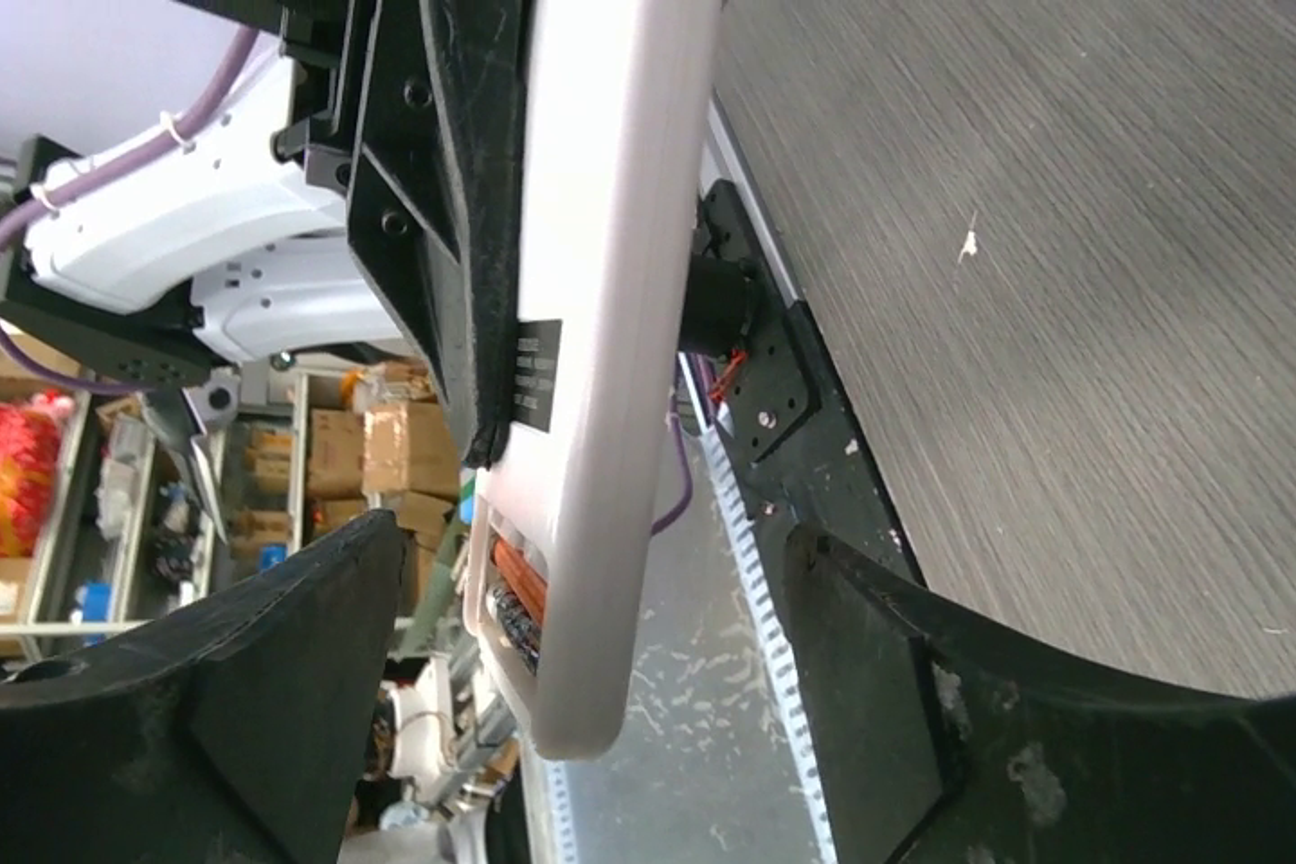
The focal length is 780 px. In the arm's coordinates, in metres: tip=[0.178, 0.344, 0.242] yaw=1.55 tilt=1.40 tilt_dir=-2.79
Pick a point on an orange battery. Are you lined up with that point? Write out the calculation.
Orange battery: at (519, 580)
Going straight down, the gripper lands at: (589, 522)
Offset right in the picture: about 0.010 m (as if seen from straight overhead; perspective puts the point's pixel left of the landing spot)
Offset up in the picture: about -0.013 m
Picture right, in the arm's axes = (cos(yaw), sin(yaw)) = (cos(1.55), sin(1.55)) = (0.021, 1.000)
Picture up, in the arm's axes = (-sin(yaw), cos(yaw)) = (-1.000, 0.021)
Move = offset right * picture right + offset up * picture up = 0.010 * (0.021, 1.000) + (-0.013) * (-1.000, 0.021) = (0.013, 0.010) m
New position = tip + move = (0.178, 0.344) + (0.013, 0.010) = (0.191, 0.354) m
Length of the move = sqrt(0.013^2 + 0.010^2) = 0.016 m
Lined up (within 0.02 m)? 0.016 < 0.02, so yes
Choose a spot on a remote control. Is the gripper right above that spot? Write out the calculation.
Remote control: at (612, 270)
Going straight down, the gripper lands at: (589, 522)
Offset right in the picture: about 0.050 m
Offset up in the picture: about 0.025 m
Picture right, in the arm's axes = (cos(yaw), sin(yaw)) = (cos(1.55), sin(1.55)) = (0.021, 1.000)
Picture up, in the arm's axes = (-sin(yaw), cos(yaw)) = (-1.000, 0.021)
Move = offset right * picture right + offset up * picture up = 0.050 * (0.021, 1.000) + 0.025 * (-1.000, 0.021) = (-0.024, 0.051) m
New position = tip + move = (0.178, 0.344) + (-0.024, 0.051) = (0.154, 0.395) m
Length of the move = sqrt((-0.024)^2 + 0.051^2) = 0.056 m
Lined up (within 0.02 m)? 0.056 >= 0.02, so no
